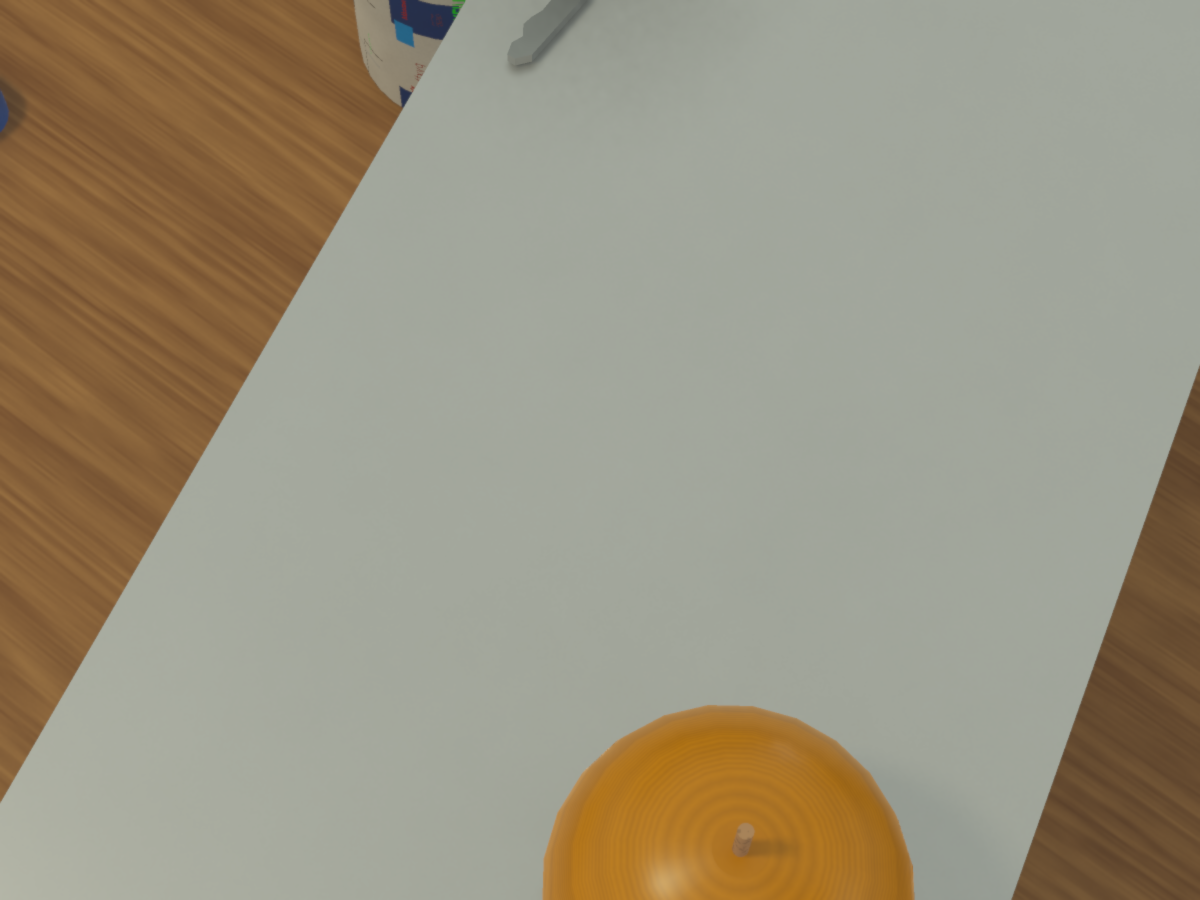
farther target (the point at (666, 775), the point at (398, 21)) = The point at (398, 21)
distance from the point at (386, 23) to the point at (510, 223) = 24.5 cm
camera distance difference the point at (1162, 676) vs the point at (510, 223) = 18.6 cm
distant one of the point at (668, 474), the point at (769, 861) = The point at (668, 474)
